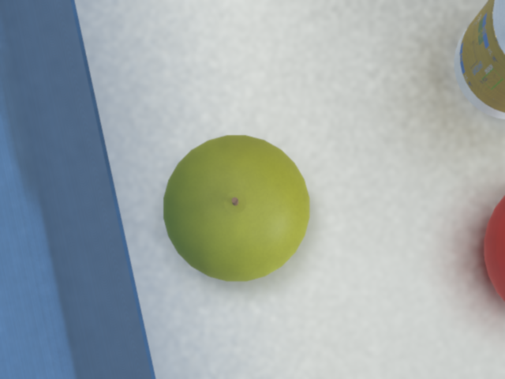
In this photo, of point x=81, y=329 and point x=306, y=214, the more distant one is point x=81, y=329.
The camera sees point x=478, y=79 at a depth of 0.48 m.
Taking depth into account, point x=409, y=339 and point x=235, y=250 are 0.10 m apart.
